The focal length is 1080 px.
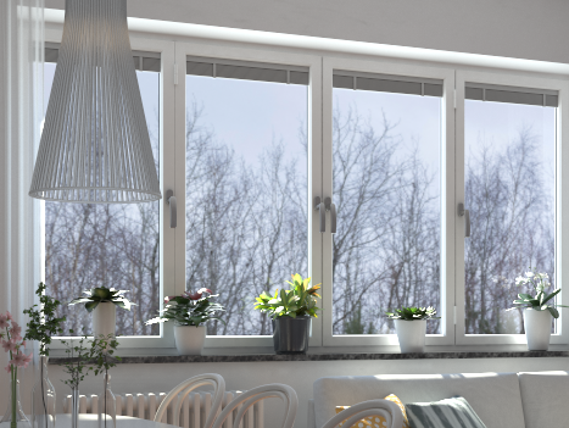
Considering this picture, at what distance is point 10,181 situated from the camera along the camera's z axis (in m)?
4.60

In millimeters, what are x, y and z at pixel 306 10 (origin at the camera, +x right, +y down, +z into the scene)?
(106, -960, 5252)

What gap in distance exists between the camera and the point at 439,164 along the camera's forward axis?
5.73m

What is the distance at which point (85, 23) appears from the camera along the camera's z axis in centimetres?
240

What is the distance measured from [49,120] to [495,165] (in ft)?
12.6

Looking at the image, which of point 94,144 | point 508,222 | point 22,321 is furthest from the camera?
point 508,222

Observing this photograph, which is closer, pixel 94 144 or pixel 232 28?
pixel 94 144

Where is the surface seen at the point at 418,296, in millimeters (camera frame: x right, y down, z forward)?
(701, 433, 5620)

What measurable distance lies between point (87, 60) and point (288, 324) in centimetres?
286

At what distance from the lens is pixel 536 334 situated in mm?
5631

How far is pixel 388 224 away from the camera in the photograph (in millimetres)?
5591

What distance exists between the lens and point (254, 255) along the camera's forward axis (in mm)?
5314

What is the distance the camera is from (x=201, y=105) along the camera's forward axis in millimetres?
5292

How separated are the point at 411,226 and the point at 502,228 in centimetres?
55

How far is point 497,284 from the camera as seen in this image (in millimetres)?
5797

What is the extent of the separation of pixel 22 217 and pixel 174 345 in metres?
0.97

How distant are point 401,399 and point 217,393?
5.47ft

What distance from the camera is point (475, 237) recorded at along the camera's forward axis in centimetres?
577

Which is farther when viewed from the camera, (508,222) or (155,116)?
(508,222)

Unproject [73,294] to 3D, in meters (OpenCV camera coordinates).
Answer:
(-0.97, 0.37, 4.99)

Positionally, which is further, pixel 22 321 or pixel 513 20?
pixel 513 20

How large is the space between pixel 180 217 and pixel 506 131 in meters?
1.90

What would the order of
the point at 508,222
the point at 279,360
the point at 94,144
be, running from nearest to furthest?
the point at 94,144, the point at 279,360, the point at 508,222
